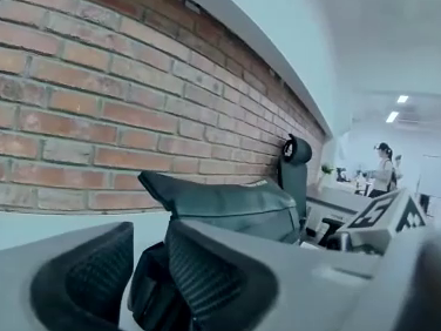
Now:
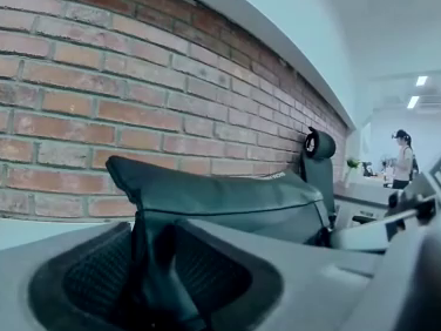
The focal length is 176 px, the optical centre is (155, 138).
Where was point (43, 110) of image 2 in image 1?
[50, 108]
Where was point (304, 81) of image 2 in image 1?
[289, 91]
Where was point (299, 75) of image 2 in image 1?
[286, 85]
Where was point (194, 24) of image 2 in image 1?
[196, 31]
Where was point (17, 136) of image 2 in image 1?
[22, 133]
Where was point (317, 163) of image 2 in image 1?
[293, 167]
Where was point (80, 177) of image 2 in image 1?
[82, 173]
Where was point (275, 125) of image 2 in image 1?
[258, 130]
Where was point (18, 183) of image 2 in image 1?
[22, 178]
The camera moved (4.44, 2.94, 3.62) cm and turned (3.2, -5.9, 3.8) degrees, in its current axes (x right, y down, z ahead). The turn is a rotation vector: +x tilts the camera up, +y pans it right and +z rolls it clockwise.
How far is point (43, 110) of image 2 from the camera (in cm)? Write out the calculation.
Match in image 1: (50, 108)
Lens distortion: too large to triangulate
Depth by eye ≈ 34.6 cm
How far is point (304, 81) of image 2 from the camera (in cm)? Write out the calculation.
Match in image 1: (289, 91)
Lens distortion: too large to triangulate
Depth by eye ≈ 88.9 cm
